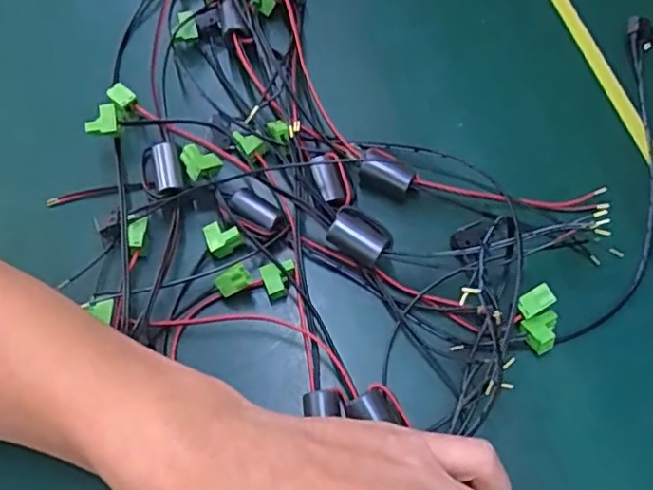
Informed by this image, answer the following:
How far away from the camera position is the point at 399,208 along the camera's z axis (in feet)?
1.140

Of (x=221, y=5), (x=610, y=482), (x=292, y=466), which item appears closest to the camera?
(x=292, y=466)

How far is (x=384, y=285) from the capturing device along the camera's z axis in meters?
0.326

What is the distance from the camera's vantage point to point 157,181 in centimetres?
34.8

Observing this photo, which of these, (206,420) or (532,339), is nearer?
(206,420)

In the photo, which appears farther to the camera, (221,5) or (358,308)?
(221,5)

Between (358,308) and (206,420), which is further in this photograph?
(358,308)

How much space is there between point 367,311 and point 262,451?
109 millimetres

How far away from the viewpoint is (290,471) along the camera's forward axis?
0.743 ft

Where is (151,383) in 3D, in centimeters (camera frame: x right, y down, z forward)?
(-6.8, 5.4, 24.5)

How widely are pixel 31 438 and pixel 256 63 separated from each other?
0.245 metres

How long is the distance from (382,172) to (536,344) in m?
0.116

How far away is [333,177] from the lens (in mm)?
332

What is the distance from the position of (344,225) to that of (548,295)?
0.105m

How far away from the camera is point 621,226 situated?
338 millimetres

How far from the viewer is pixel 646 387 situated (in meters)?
0.312

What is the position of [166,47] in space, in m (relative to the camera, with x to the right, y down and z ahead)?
(-0.095, -0.117, 0.374)

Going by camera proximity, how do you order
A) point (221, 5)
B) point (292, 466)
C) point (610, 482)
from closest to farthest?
point (292, 466) < point (610, 482) < point (221, 5)

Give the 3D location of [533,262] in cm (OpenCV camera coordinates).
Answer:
(10.9, 0.9, 33.0)

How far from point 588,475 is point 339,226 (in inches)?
6.63

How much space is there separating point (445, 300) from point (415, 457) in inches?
3.65

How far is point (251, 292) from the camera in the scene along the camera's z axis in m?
0.333

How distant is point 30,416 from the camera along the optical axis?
0.241 m
